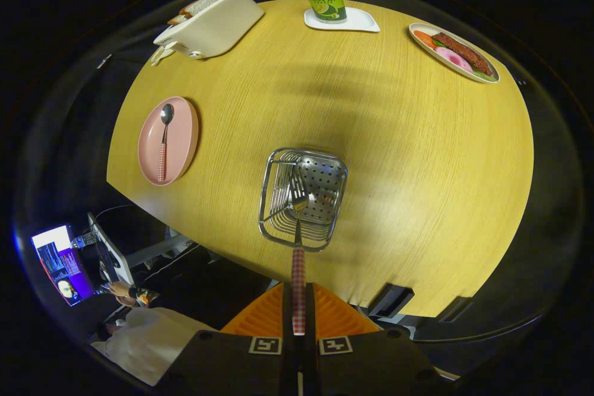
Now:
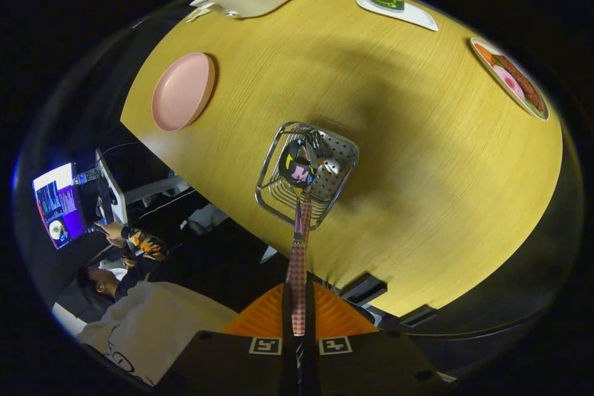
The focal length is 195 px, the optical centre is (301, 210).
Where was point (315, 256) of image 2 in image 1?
[333, 279]
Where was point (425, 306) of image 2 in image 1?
[458, 297]
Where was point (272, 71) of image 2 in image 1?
[246, 111]
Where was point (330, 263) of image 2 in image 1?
[349, 284]
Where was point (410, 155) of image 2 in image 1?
[392, 160]
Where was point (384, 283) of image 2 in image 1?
[409, 288]
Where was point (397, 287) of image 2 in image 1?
[423, 288]
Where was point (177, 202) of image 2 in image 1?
[178, 262]
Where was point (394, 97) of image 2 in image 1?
[361, 111]
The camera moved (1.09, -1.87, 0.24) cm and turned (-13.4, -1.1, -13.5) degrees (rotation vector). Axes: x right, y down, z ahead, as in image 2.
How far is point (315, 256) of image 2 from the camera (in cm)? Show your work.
In image 1: (333, 279)
Lens distortion: too large to triangulate
Depth by eye ≈ 32.0 cm
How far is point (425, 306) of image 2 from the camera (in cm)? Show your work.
In image 1: (458, 297)
Lens distortion: too large to triangulate
Depth by eye ≈ 27.6 cm
